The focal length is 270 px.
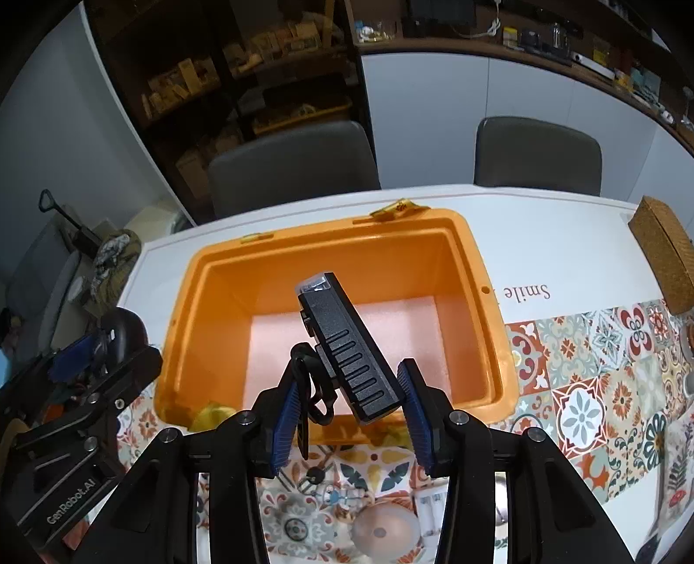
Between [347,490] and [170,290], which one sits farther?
[170,290]

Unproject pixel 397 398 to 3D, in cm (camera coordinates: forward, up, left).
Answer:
(9.5, -4.4, -1.9)

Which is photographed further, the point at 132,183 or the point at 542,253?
the point at 132,183

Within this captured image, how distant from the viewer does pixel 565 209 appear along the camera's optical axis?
0.41 m

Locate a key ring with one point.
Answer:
(315, 476)

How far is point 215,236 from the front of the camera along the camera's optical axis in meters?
0.53

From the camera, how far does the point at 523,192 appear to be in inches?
17.91

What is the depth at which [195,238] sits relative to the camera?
54.7 centimetres

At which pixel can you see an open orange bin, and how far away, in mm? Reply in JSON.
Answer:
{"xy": [487, 299], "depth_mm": 186}

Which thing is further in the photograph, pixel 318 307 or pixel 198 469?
pixel 318 307

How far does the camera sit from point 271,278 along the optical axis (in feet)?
1.00

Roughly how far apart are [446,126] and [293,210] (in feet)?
1.98

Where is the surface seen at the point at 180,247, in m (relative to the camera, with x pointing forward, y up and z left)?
(0.543, 0.087, 0.389)

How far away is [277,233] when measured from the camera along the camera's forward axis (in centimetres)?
26.7

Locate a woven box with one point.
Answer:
[666,256]

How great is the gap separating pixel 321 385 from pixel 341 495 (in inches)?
8.37

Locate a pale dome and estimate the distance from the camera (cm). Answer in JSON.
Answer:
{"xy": [384, 529], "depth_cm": 17.9}

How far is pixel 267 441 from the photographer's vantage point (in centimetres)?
6.4

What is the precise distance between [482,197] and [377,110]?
46.2 centimetres

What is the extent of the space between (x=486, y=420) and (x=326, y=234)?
0.692 feet

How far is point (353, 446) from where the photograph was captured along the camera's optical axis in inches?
10.48
